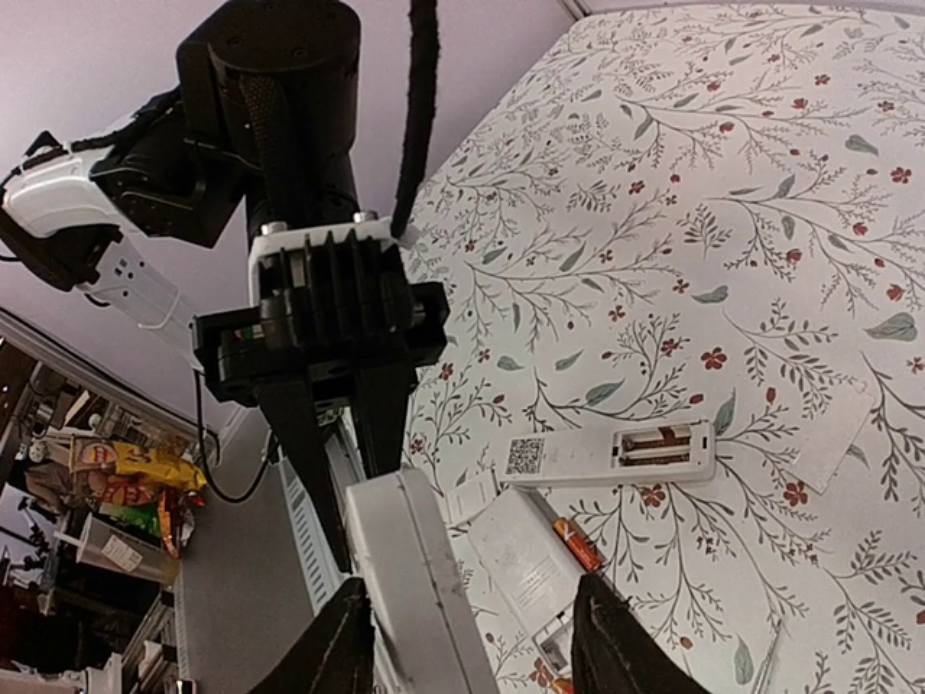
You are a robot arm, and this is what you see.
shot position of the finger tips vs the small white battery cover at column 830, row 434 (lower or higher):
lower
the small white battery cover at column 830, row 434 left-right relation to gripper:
right
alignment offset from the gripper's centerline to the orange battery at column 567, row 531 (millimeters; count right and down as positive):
65, 146
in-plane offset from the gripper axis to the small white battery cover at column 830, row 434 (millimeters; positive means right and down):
200, 50
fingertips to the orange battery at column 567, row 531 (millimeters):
221
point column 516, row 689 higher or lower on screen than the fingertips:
lower
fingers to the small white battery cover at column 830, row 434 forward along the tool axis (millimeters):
112
